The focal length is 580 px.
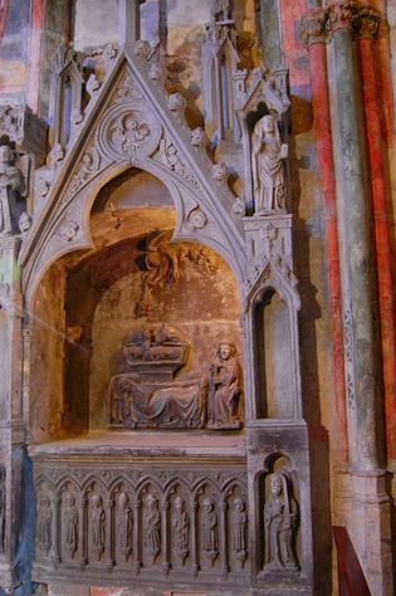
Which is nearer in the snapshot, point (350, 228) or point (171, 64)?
point (350, 228)

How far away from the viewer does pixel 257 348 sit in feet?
15.5

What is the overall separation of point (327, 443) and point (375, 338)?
931 mm

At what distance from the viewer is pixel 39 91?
6.32m

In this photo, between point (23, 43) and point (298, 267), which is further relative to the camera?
point (23, 43)

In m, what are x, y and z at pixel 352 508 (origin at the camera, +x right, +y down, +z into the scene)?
(1.19, 1.62, 4.48)

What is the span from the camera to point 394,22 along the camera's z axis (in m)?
5.30

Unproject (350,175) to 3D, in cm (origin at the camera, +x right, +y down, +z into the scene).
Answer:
(126, -102, 482)

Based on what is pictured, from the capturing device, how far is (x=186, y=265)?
6411 mm

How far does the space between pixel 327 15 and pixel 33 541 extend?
5.33m

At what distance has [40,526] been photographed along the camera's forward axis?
5065mm

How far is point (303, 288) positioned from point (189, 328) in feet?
5.66

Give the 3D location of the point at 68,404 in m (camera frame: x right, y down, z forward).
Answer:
(-1.35, 1.11, 6.04)

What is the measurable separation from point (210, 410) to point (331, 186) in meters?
2.48

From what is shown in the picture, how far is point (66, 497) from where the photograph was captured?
5055 millimetres

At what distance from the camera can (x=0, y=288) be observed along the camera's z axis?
520 centimetres

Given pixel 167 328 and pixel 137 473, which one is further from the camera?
pixel 167 328

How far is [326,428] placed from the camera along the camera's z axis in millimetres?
4749

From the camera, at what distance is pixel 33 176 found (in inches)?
216

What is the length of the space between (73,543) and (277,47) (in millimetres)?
5025

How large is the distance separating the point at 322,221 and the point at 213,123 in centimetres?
142
